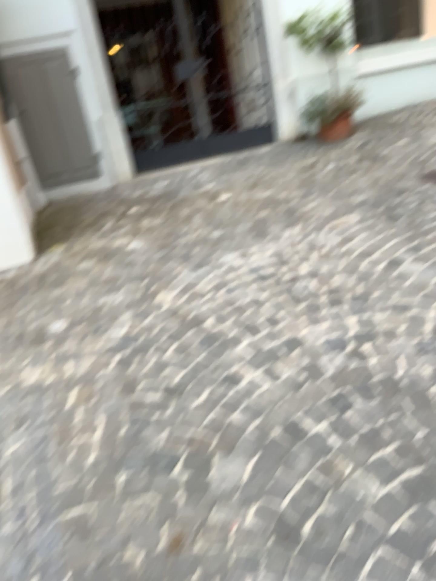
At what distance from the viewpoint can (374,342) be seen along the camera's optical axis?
2.13m

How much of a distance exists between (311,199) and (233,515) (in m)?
2.86

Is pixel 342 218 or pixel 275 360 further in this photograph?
pixel 342 218

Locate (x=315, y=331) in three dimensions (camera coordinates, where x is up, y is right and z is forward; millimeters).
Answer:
(-221, 463, 2297)

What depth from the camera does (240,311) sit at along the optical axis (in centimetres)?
256

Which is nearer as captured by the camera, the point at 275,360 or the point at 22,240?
the point at 275,360

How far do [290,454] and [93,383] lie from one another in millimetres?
960

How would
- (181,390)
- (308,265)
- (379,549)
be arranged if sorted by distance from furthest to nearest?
(308,265), (181,390), (379,549)

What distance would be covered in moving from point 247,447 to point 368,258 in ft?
4.91

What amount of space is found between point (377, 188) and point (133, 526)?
3174 mm

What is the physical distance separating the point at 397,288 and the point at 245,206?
6.00 ft

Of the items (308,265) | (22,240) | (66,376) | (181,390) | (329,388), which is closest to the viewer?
(329,388)

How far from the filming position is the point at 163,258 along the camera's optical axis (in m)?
3.30

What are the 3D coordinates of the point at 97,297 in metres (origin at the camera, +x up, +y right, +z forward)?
(-0.08, -0.71, 2.93)

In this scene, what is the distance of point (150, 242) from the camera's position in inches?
142

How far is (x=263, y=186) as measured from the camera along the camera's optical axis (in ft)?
14.7

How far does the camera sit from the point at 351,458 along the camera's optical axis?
1622mm

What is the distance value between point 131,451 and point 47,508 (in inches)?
13.0

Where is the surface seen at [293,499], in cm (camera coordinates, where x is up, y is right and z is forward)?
(-67, 24, 153)

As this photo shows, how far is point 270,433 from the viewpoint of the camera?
5.90 ft

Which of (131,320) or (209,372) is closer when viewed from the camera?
(209,372)

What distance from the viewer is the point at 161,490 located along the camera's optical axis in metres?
1.64

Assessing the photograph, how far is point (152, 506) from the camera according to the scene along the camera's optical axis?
1585 millimetres
